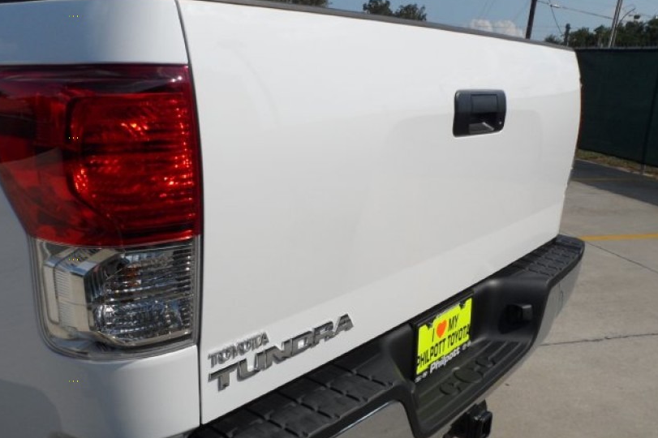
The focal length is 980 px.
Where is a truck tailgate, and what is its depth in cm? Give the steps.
Location: (357, 173)
Edge pixels: (204, 266), (573, 53)
Size in pixels = sqrt((573 - 204)^2 + (266 - 53)^2) = 426 px
Actual size ≈ 88.8 cm
Depth = focal length * actual size / size in pixels = 980 * 88.8 / 426 = 204.3 cm
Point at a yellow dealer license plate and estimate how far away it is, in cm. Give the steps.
Location: (442, 339)
Edge pixels: (415, 380), (471, 298)
Size in pixels = sqrt((471 - 415)^2 + (380 - 298)^2) = 99 px
Actual size ≈ 25.1 cm
Depth = focal length * actual size / size in pixels = 980 * 25.1 / 99 = 248.5 cm
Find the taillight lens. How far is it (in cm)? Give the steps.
Location: (104, 196)
Edge pixels: (69, 67), (141, 346)
Size in pixels = sqrt((141 - 69)^2 + (346 - 67)^2) = 288 px
Actual size ≈ 50.8 cm
Depth = focal length * actual size / size in pixels = 980 * 50.8 / 288 = 172.9 cm
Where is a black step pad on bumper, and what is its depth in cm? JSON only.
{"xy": [341, 398], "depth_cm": 204.9}
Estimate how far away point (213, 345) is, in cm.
184.5
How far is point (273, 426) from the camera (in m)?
1.934
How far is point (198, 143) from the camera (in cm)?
173.3
